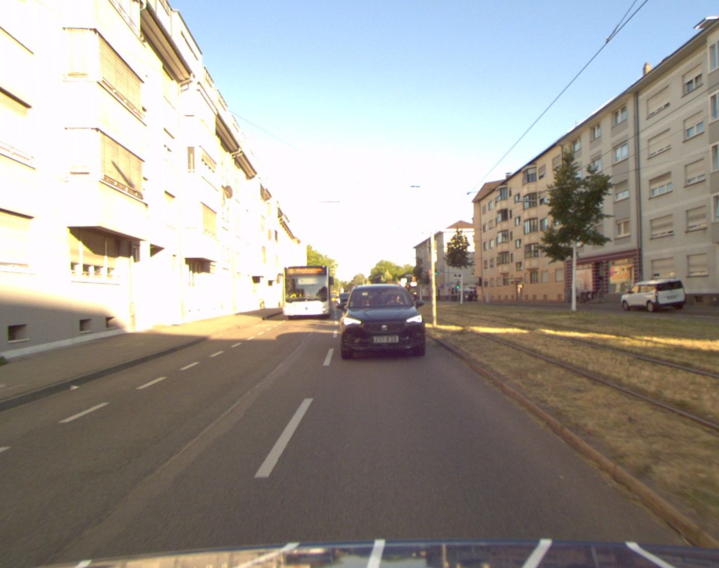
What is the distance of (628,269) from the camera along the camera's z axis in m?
36.0

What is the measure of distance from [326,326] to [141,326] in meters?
7.40

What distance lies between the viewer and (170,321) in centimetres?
2174

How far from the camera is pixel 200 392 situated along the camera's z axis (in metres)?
8.43

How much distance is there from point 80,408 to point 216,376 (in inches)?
105

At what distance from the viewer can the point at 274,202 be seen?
52886 millimetres

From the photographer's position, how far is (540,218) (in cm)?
5229

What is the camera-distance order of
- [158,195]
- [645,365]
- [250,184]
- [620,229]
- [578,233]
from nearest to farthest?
[645,365], [158,195], [578,233], [620,229], [250,184]

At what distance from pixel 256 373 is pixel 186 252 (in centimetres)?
1557

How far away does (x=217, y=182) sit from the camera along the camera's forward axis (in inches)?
1217

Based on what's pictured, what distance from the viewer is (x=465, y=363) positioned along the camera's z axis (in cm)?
944

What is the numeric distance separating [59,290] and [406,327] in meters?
9.25

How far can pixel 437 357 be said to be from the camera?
35.9 feet

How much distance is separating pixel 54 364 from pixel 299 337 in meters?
7.76

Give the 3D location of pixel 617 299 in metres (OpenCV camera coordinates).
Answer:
(20.11, 1.20, 37.11)

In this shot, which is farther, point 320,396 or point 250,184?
point 250,184

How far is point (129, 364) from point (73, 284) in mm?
4131

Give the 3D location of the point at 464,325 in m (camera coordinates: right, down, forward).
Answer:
(3.88, 1.53, 17.73)

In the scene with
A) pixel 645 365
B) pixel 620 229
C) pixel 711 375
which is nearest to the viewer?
pixel 711 375

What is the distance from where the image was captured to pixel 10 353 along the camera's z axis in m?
11.3

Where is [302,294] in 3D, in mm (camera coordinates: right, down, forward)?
(-3157, 627, 28032)

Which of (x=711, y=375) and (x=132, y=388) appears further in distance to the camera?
(x=132, y=388)

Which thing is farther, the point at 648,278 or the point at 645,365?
the point at 648,278
